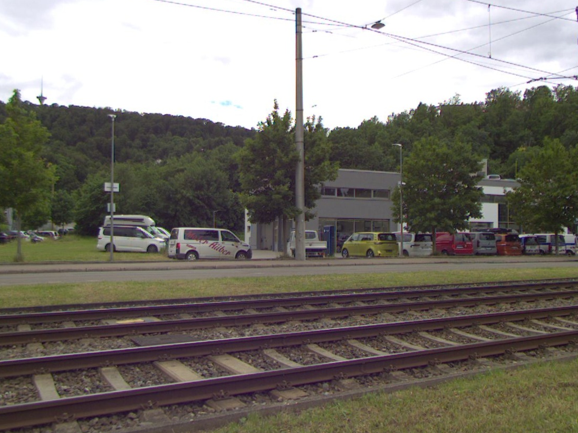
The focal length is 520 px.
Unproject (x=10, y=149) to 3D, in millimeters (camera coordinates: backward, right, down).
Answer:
(-21515, -11996, -2780)

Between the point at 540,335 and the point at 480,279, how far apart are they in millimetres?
7706

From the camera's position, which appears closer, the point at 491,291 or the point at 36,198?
the point at 491,291

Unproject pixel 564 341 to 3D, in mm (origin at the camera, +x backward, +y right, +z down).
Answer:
(-7225, 3639, 1597)

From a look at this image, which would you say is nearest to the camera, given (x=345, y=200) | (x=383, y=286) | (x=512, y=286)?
(x=383, y=286)

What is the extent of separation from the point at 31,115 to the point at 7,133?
1965mm

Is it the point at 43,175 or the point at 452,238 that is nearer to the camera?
the point at 43,175

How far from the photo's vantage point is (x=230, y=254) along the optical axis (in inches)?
1020

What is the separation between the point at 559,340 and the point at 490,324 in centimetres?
140

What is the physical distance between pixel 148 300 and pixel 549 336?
21.4 feet

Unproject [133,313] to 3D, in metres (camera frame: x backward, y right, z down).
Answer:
(-8.73, -2.69, 1.60)

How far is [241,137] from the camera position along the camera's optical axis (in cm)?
2935

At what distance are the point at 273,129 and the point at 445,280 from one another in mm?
15648

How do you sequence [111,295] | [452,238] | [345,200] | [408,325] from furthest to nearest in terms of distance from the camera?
1. [345,200]
2. [452,238]
3. [111,295]
4. [408,325]

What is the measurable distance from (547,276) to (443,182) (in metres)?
17.8

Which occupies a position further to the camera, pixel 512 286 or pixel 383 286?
pixel 512 286

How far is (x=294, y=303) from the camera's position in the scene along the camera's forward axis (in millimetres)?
10425

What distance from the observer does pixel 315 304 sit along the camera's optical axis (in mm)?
10440

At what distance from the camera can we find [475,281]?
14.4 metres

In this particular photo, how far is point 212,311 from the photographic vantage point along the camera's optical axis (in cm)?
920

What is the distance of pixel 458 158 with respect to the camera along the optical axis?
108 feet

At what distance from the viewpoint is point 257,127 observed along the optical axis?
1076 inches

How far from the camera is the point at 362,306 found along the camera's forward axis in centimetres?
946
